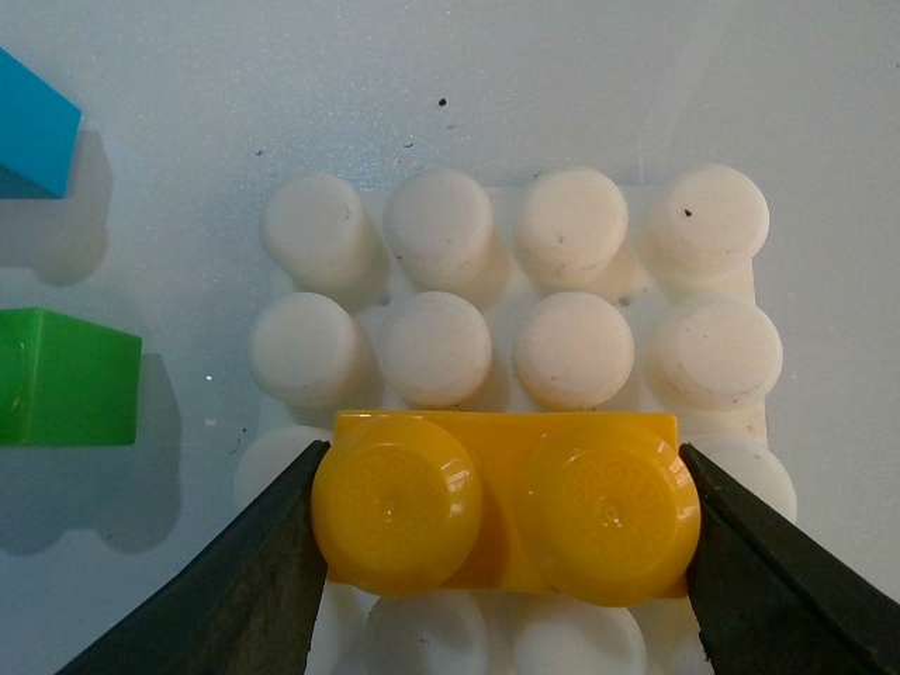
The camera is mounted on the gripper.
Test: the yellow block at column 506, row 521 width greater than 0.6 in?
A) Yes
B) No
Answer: A) Yes
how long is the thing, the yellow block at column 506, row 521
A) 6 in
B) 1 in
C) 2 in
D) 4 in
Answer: C) 2 in
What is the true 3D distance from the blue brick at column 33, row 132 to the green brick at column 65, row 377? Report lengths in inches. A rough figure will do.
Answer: 3 in
